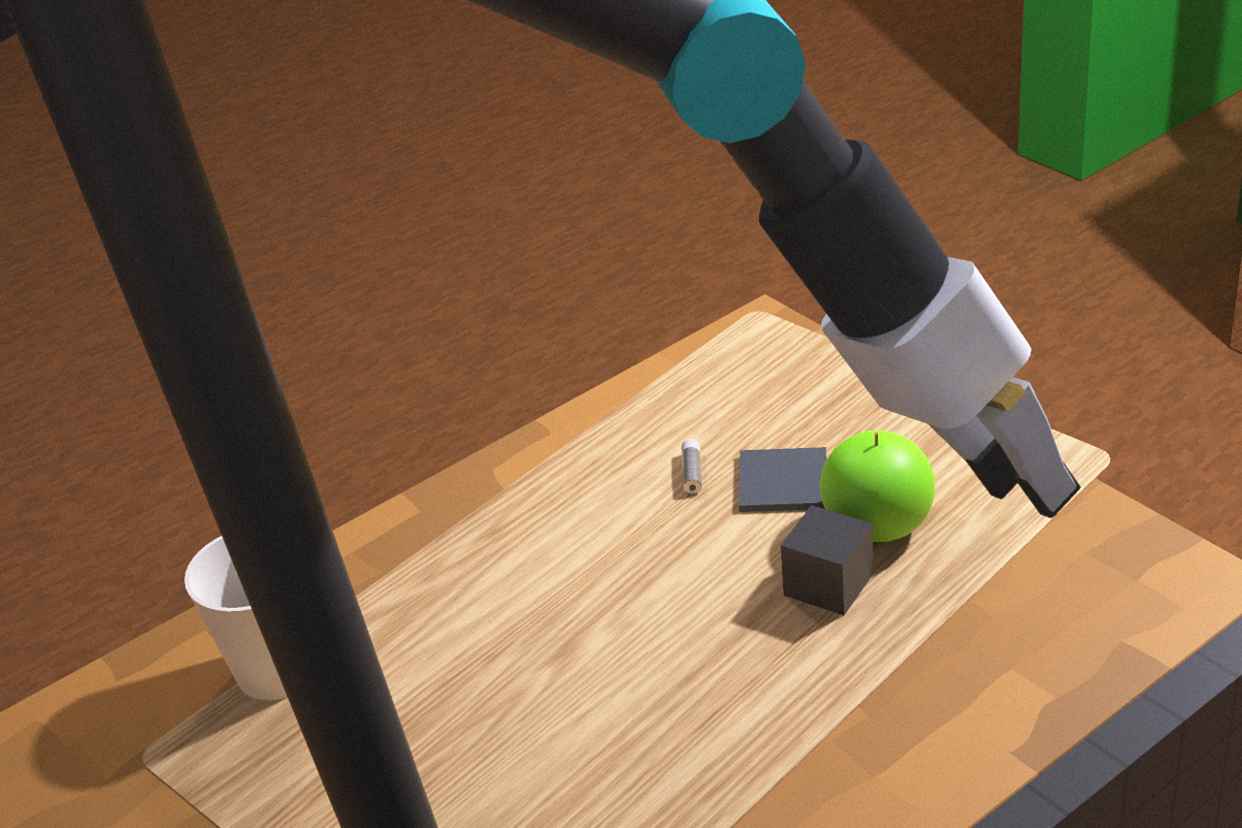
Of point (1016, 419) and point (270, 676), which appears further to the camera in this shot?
point (270, 676)

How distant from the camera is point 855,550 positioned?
3.941 feet

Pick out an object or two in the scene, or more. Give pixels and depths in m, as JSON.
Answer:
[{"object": "cube", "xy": [827, 559], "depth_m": 1.193}, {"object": "tile", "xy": [780, 479], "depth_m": 1.329}]

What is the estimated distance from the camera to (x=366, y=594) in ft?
4.21

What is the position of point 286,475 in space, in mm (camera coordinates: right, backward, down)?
(-129, -688, 24)

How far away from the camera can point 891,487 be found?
122.3 centimetres

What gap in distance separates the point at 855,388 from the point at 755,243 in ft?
5.07

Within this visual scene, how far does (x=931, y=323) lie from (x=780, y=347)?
0.74m

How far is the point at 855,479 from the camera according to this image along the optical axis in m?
1.23

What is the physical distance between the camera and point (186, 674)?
48.64 inches

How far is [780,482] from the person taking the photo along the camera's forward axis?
1326 mm

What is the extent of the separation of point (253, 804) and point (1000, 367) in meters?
0.61

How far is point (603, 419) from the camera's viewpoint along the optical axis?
1421 mm

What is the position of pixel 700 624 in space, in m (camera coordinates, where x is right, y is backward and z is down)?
(0.054, -1.222, 0.145)

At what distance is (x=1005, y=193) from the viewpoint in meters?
2.99

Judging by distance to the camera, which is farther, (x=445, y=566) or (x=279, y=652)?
(x=445, y=566)

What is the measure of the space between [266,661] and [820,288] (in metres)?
0.58

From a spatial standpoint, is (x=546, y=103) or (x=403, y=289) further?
(x=546, y=103)
